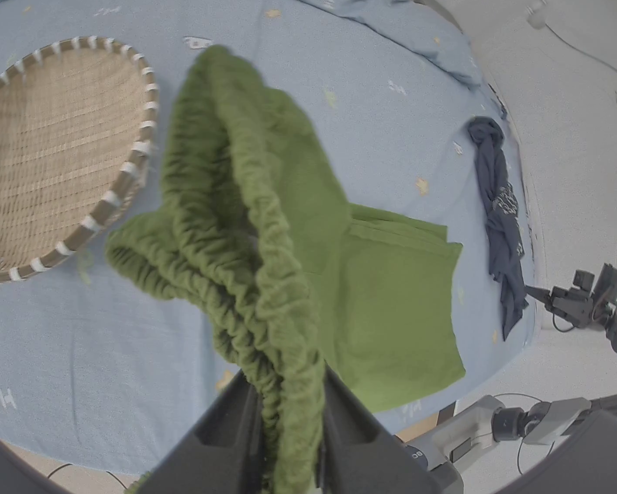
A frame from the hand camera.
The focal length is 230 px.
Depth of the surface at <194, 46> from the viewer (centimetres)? 24.7 cm
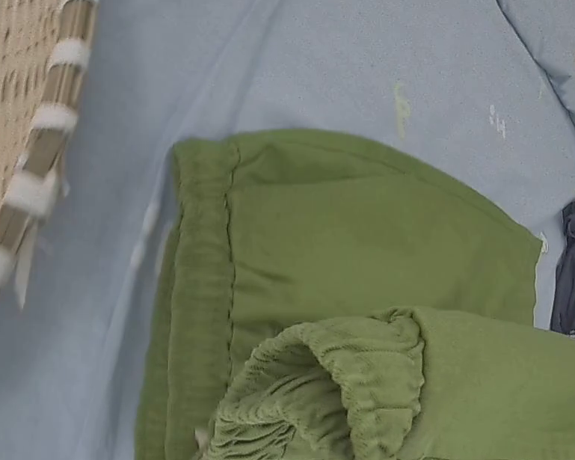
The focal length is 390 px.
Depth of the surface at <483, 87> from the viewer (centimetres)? 42.7 cm
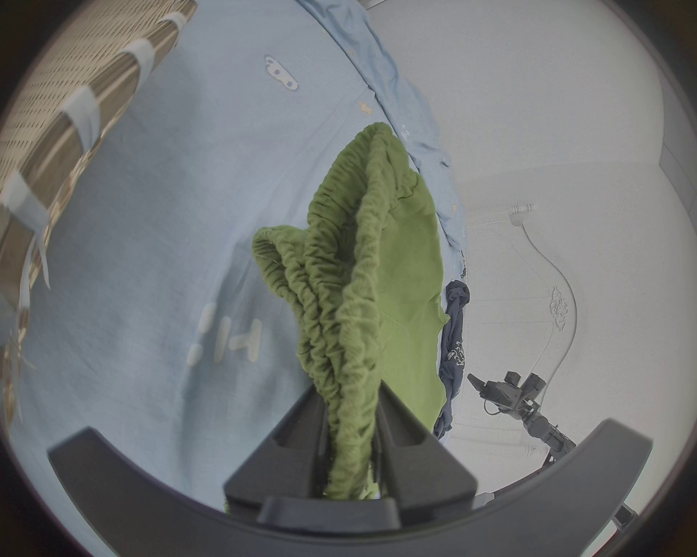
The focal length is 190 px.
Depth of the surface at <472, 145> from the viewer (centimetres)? 110.2 cm
